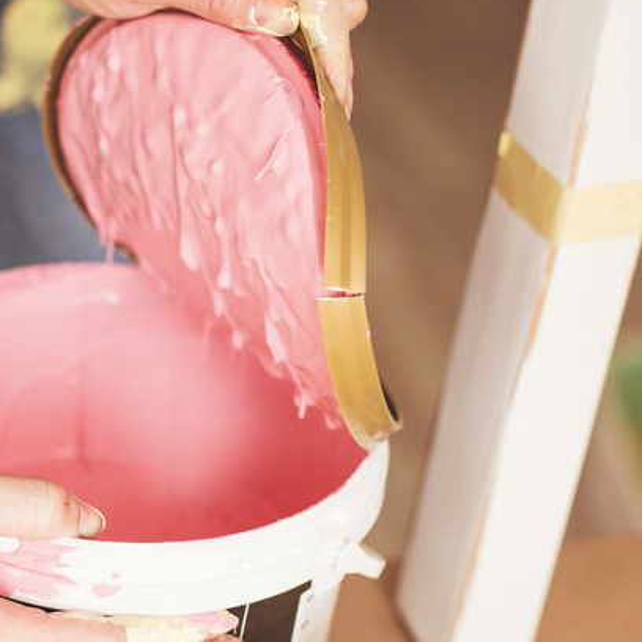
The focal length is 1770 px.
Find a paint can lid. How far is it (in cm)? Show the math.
Pixel: (228, 191)
Edge pixels: (96, 18), (398, 427)
Span in the image = sqrt((398 - 96)^2 + (427 - 18)^2) = 508 px
Real span: about 20.1 cm
Distance from the camera = focal length * real span / span in the image = 1770 * 20.1 / 508 = 70.0 cm
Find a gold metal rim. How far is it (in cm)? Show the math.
Pixel: (337, 244)
Edge pixels: (98, 18), (400, 424)
Span in the image = sqrt((400 - 98)^2 + (424 - 18)^2) = 506 px
Real span: about 18.4 cm
Distance from the camera = focal length * real span / span in the image = 1770 * 18.4 / 506 = 64.4 cm
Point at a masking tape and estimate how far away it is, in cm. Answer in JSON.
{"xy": [570, 200], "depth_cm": 69.9}
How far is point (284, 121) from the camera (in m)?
0.65
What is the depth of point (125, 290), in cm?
86.3
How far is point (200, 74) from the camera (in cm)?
69.2
